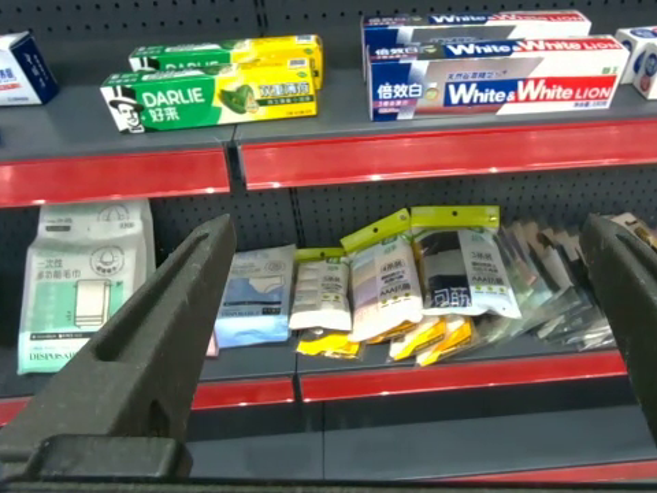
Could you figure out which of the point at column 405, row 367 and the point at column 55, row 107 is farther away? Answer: the point at column 405, row 367
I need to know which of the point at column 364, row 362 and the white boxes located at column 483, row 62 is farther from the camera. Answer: the point at column 364, row 362
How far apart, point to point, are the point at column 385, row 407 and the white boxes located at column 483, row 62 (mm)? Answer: roughly 828 millimeters
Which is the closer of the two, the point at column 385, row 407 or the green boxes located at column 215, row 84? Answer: the green boxes located at column 215, row 84
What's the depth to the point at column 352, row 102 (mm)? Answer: roughly 455 millimeters
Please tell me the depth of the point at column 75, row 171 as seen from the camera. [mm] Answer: roughly 430 millimeters
